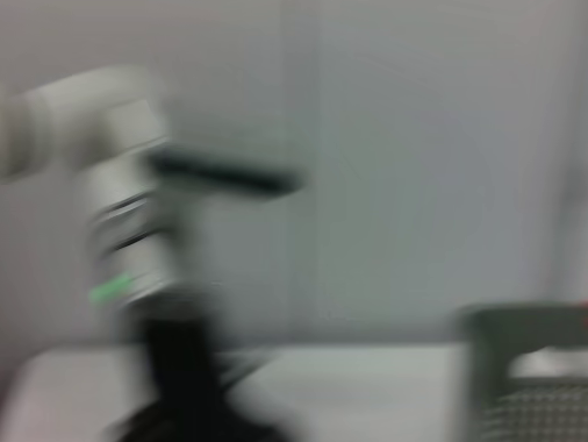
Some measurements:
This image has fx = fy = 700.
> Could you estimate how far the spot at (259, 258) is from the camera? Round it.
Roughly 76 centimetres.
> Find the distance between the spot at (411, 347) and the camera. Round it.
Roughly 82 centimetres.
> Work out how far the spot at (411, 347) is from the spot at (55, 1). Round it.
Roughly 52 centimetres.
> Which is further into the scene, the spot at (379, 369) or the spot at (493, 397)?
The spot at (379, 369).
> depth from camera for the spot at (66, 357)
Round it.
Roughly 76 centimetres.
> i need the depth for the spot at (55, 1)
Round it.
Roughly 63 centimetres.
